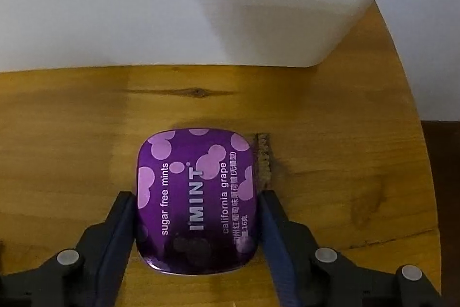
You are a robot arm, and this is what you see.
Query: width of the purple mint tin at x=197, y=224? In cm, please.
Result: Probably around 4.3 centimetres.
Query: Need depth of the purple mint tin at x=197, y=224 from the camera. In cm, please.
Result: 9.8 centimetres or so.
